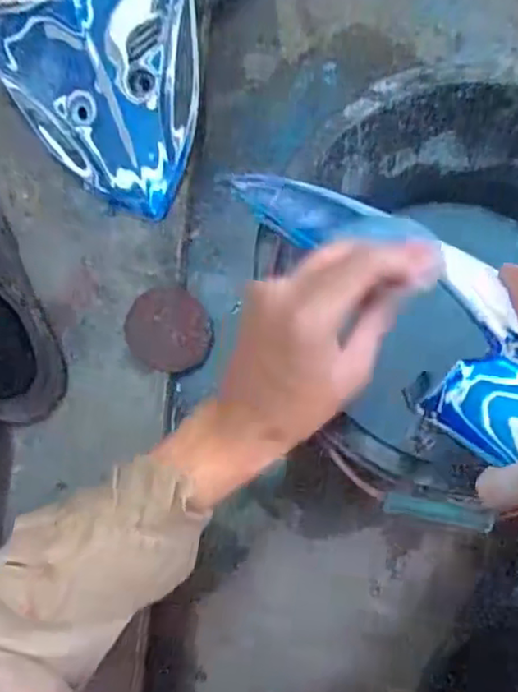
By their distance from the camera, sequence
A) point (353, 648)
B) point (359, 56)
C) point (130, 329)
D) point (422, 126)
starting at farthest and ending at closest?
point (359, 56) → point (130, 329) → point (353, 648) → point (422, 126)

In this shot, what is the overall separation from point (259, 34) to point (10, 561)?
75.4 cm

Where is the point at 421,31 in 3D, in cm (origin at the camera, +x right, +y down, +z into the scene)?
(20.0, -36.7, 87.2)

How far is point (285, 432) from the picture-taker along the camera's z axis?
0.364m

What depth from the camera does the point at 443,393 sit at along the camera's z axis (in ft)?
1.160

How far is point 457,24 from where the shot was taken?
2.844 ft

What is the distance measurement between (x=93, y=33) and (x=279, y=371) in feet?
1.976

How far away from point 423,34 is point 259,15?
202mm

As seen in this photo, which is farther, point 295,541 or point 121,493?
point 295,541

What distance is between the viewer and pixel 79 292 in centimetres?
75.7

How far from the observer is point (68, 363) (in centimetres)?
72.0

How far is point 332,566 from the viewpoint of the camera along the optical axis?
26.63 inches

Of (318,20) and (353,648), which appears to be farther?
(318,20)

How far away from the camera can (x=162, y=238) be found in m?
0.779

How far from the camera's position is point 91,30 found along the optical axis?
0.801m

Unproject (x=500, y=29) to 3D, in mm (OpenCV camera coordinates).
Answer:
(291, -364, 854)

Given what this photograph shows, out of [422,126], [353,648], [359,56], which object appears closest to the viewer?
[422,126]

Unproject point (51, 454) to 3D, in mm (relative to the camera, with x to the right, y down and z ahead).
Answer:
(-222, 120, 702)

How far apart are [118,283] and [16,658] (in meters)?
0.507

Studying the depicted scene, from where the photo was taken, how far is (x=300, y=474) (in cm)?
69.2

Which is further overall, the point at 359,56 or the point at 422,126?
the point at 359,56

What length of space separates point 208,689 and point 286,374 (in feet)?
1.538

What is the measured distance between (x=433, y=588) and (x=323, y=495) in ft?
0.511
